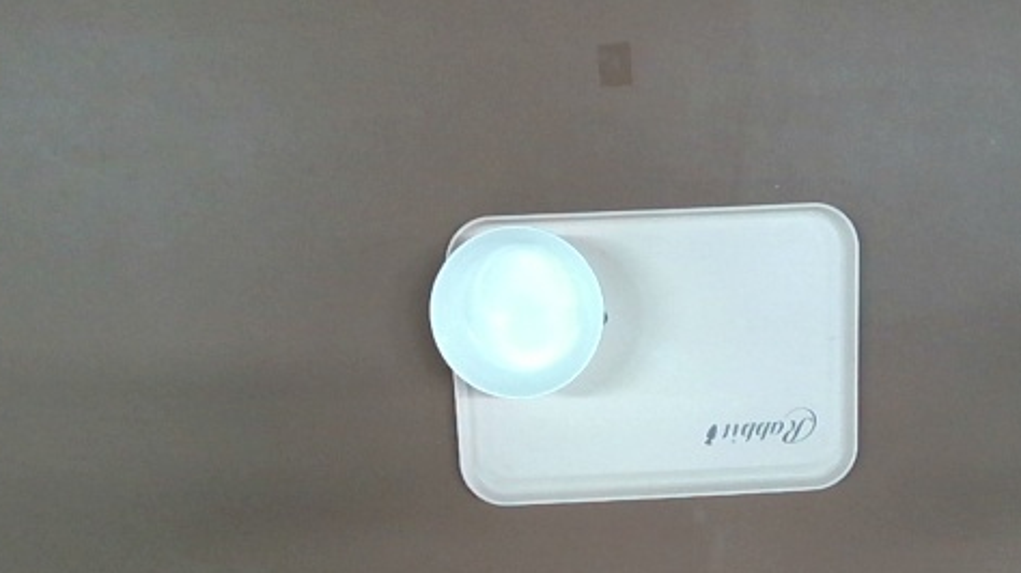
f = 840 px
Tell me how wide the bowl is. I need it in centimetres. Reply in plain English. The estimated width of the bowl is 12.2cm.
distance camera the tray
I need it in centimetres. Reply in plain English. The photo places the tray at a depth of 63.5cm.
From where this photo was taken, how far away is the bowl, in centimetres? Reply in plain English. From the lens, the bowl is about 60.9cm away.
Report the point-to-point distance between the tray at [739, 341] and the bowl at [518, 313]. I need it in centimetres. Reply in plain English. The straight-line distance between the tray and the bowl is 16.9cm.
